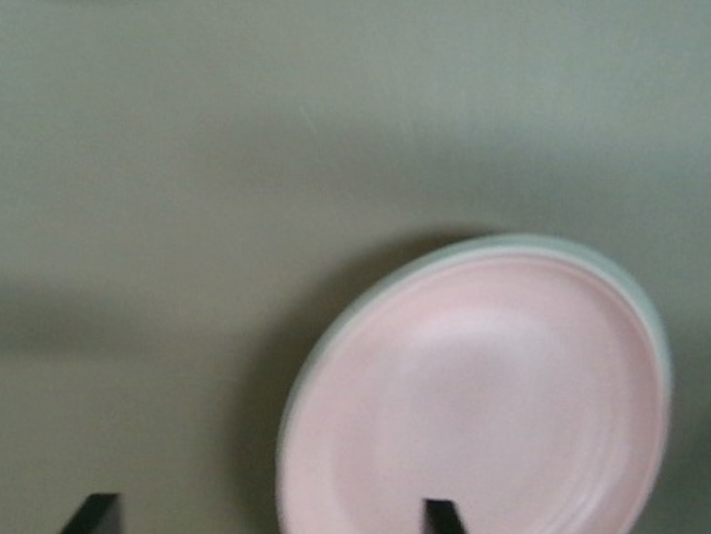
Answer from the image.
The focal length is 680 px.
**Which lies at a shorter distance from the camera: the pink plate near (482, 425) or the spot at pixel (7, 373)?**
Going with the spot at pixel (7, 373).

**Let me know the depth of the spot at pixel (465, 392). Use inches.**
It's about 12.3 inches away.

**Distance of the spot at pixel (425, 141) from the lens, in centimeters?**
Somewhere near 29.1 centimeters.

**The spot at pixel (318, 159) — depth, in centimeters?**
About 28.1 centimeters from the camera.

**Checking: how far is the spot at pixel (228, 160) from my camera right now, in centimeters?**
I'd estimate 27.1 centimeters.

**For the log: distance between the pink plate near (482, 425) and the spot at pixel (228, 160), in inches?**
About 6.6 inches, straight-line.

